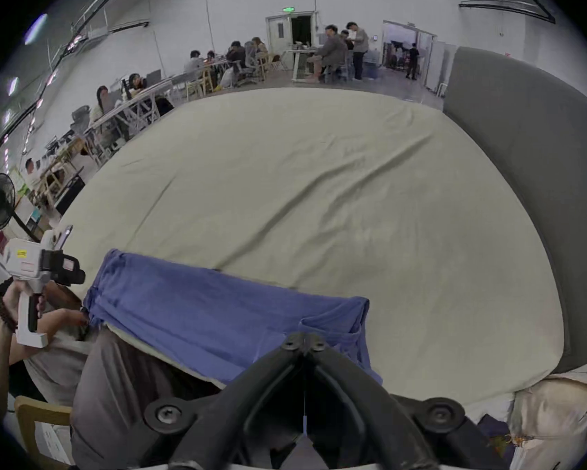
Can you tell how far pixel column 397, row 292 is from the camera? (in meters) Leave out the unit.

0.256

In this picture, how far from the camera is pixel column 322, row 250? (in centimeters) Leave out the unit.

30.9

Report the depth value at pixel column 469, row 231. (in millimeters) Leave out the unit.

308

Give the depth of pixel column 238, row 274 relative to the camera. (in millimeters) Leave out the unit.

294

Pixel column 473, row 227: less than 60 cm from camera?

yes

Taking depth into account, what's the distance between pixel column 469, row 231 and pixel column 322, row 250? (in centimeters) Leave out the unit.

33.0

